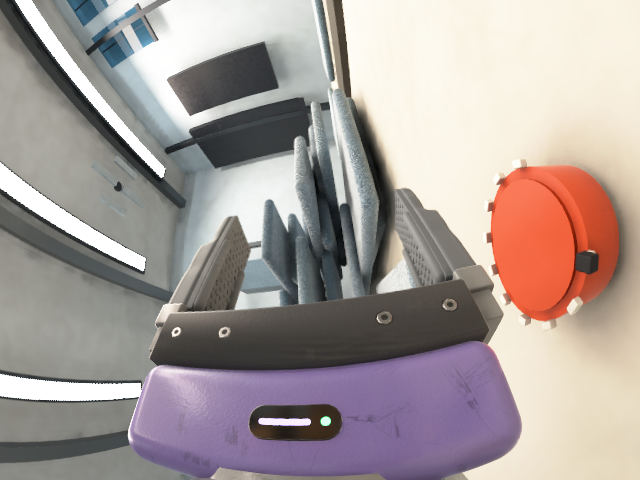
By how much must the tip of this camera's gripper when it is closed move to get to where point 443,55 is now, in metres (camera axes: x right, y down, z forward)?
(0.145, -0.204, 0.062)

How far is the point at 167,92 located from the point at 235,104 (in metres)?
1.21

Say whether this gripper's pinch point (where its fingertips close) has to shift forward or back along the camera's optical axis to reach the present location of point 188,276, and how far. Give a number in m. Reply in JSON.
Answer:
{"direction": "back", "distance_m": 0.049}

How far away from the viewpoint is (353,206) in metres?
0.89

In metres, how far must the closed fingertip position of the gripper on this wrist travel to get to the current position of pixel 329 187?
0.98

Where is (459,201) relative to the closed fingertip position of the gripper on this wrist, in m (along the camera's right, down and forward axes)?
(0.179, -0.037, 0.132)

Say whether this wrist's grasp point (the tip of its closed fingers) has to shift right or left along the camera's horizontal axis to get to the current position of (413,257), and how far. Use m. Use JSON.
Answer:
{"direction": "right", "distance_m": 0.048}

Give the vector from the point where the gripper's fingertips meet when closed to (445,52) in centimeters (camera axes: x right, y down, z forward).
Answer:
(14.5, -20.3, 5.5)

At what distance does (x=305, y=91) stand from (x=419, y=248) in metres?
4.30

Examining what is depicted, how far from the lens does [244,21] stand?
7.772 ft

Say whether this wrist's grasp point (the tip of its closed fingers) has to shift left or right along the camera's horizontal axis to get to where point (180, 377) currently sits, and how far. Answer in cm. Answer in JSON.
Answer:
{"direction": "left", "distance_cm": 3.5}

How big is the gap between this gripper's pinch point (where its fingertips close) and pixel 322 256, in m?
1.05

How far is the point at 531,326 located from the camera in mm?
158

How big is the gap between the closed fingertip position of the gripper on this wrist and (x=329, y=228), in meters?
0.97

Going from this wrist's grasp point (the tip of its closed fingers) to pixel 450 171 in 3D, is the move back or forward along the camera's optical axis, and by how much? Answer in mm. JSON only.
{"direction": "forward", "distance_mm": 140}

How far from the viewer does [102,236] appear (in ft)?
7.62

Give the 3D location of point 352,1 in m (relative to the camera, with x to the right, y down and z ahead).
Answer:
(0.094, -0.688, 0.494)

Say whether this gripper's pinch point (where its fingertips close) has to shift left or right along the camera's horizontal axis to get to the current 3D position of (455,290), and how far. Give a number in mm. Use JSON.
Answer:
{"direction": "right", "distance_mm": 38}

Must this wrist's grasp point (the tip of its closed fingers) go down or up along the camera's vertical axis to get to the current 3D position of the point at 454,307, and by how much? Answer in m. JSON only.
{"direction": "down", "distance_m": 0.029}

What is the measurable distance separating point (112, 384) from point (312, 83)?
5072 mm
